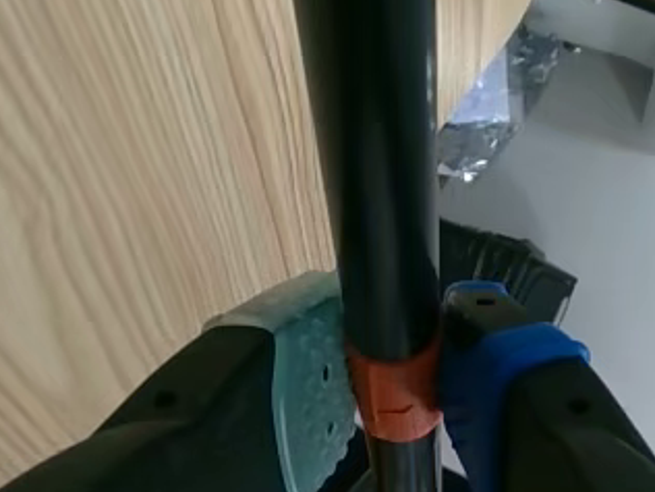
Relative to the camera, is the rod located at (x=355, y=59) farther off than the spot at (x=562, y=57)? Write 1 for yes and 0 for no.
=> 0
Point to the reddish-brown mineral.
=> I can't see the reddish-brown mineral here.
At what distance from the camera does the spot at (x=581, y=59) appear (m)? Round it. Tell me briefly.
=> Around 2.2 m.
